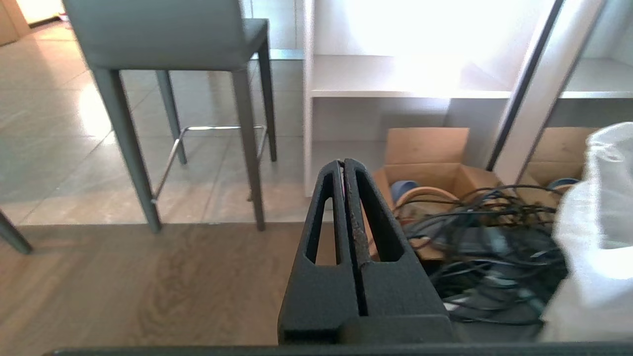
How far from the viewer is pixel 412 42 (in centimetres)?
108.9

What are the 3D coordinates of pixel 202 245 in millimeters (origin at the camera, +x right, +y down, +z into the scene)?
(-372, 202, 1012)

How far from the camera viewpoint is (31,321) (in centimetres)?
80.8

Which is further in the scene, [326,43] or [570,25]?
[326,43]

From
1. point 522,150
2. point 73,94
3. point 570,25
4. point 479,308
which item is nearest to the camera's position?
point 479,308

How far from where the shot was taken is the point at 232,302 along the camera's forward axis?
0.86 metres

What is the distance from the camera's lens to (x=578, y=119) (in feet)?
3.48

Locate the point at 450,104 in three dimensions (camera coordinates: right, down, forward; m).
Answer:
(0.502, -0.296, 1.225)

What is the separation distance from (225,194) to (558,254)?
1016 mm

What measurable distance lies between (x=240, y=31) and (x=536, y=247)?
0.74 m

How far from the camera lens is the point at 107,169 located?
1.32 metres

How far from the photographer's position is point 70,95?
6.289ft

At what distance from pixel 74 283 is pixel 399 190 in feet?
3.16

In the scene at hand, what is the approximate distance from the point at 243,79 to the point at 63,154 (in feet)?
3.75

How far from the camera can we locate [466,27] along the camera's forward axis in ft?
3.49

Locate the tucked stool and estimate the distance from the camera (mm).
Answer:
[153,34], 700 mm

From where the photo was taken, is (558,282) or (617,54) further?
(617,54)

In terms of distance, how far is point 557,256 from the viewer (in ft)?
1.76
